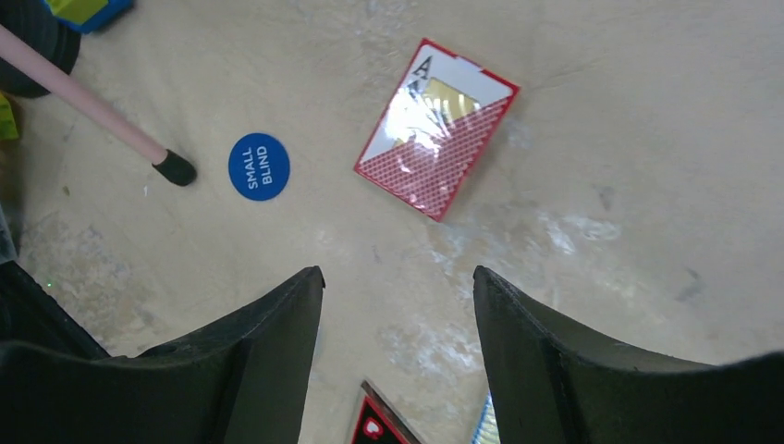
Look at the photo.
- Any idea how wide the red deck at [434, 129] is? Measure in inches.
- 2.5 inches.
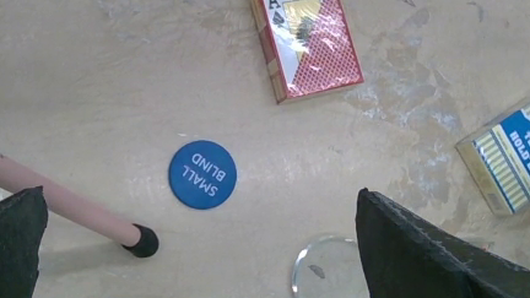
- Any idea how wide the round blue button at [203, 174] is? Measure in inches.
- 1.9 inches.
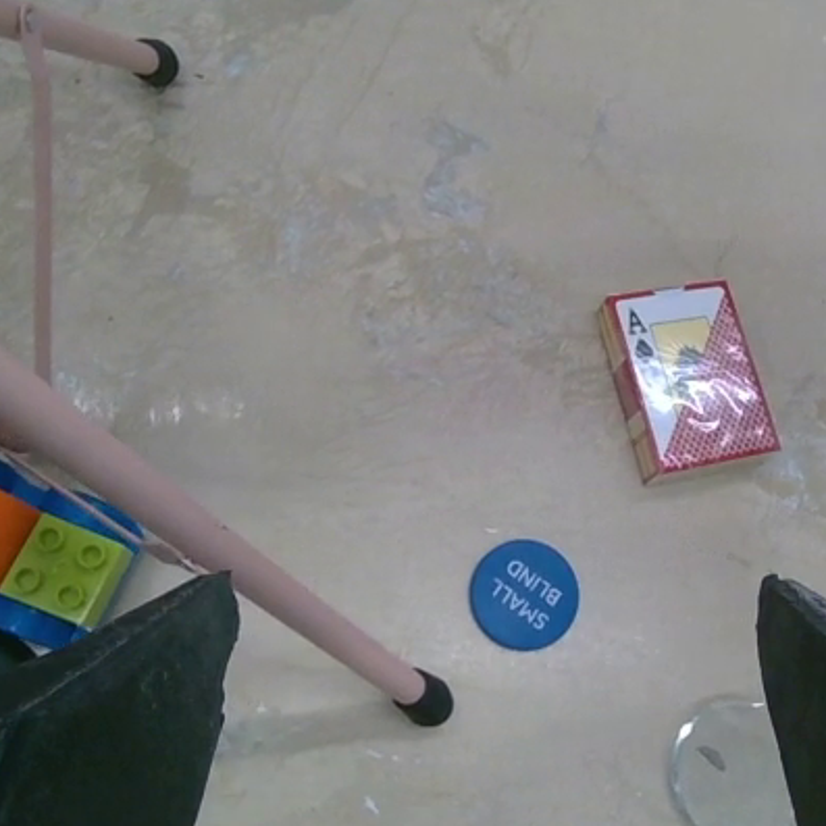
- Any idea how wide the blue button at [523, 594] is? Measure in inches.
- 1.9 inches.
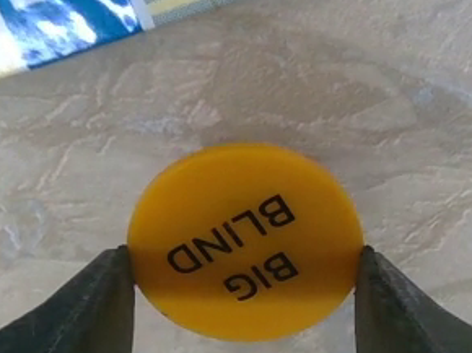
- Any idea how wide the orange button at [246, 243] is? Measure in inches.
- 1.9 inches.
